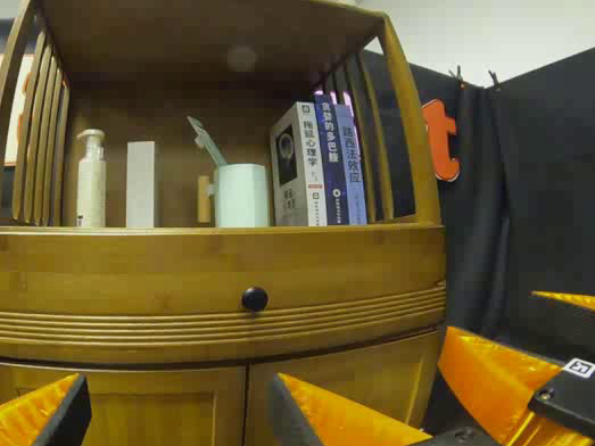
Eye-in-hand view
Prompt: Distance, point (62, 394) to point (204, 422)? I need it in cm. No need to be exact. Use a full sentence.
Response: The real-world distance between point (62, 394) and point (204, 422) is approximately 26 centimetres.

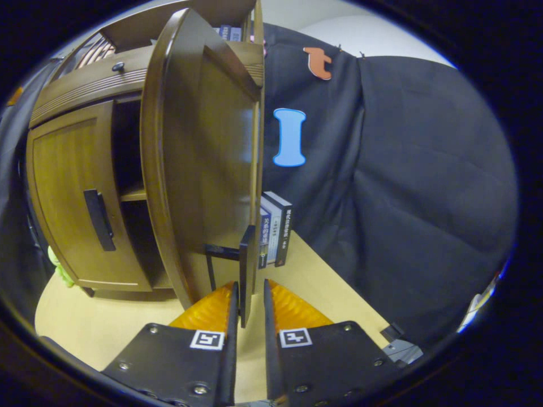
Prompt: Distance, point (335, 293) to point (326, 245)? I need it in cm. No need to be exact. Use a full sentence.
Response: The real-world distance between point (335, 293) and point (326, 245) is approximately 56 centimetres.

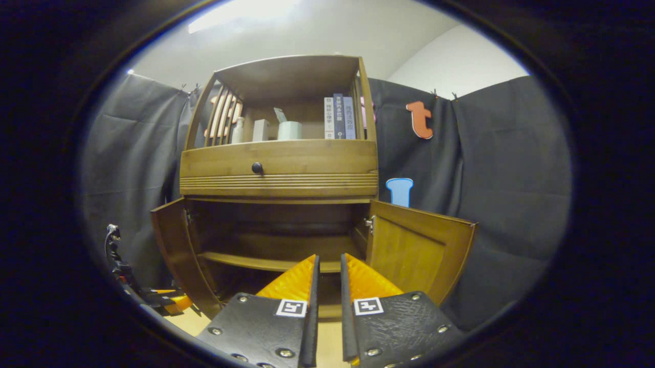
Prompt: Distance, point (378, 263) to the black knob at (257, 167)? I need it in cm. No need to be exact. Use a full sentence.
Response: The real-world distance between point (378, 263) and the black knob at (257, 167) is approximately 38 centimetres.

